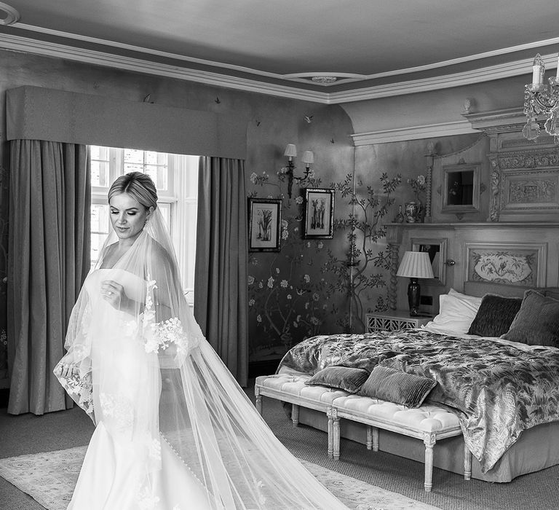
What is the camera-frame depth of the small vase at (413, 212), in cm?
787.9
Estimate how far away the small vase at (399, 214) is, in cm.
814.1
